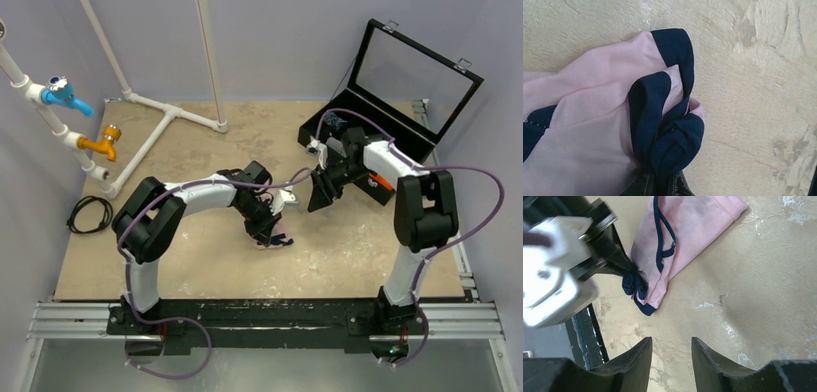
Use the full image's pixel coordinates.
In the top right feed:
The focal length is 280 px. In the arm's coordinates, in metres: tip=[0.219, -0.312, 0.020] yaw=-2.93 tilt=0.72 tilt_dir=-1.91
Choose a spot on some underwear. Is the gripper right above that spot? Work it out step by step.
Underwear: pixel (562, 137)
Going straight down, the gripper lands at: (658, 165)
Gap right in the image ≈ -0.049 m
Gap up in the image ≈ 0.024 m
Image right, in the arm's axes = (cos(yaw), sin(yaw)) = (cos(-2.93), sin(-2.93)) = (-0.978, -0.210)
Image up, in the arm's axes = (-sin(yaw), cos(yaw)) = (0.210, -0.978)
Move = gap right × image right + gap up × image up = -0.049 × (-0.978, -0.210) + 0.024 × (0.210, -0.978) = (0.053, -0.013) m
Goal = tip + move = (0.219, -0.312) + (0.053, -0.013) = (0.272, -0.325) m
Distance to move = √(0.053² + (-0.013)²) = 0.055 m
Lined up (within 0.02 m)? 0.055 ≥ 0.02, so no
